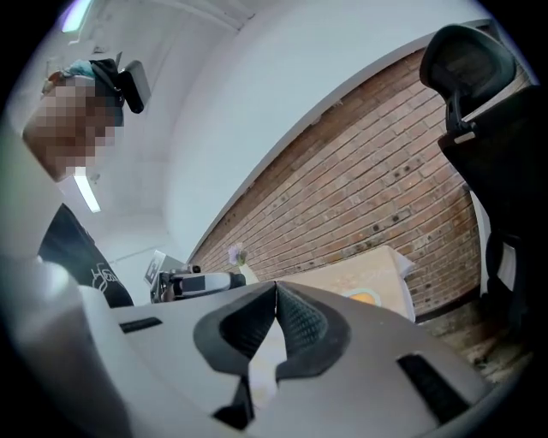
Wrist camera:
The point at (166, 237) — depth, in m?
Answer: 2.71 m
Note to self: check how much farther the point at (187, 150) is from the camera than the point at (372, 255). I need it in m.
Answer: 0.82 m
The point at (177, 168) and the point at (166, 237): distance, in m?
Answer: 2.16 m
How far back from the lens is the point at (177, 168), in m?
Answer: 1.54 m
